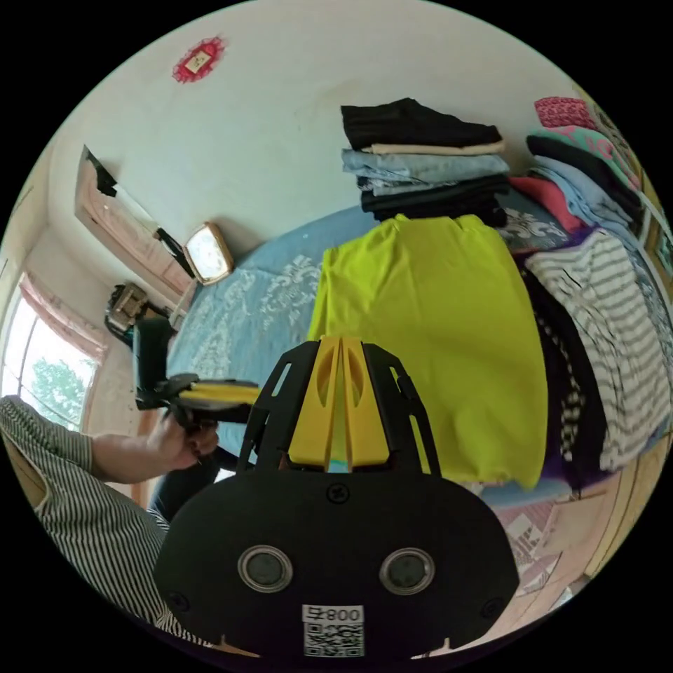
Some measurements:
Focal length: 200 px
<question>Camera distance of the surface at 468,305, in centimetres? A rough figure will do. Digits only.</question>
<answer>24</answer>
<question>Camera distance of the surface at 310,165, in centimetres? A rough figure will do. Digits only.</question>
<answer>68</answer>
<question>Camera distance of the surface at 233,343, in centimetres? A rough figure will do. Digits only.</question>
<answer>72</answer>
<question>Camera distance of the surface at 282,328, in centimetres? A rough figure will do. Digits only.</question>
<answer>62</answer>
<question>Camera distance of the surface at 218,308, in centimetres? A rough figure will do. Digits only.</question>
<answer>97</answer>
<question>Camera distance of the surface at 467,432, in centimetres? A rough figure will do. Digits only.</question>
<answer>17</answer>
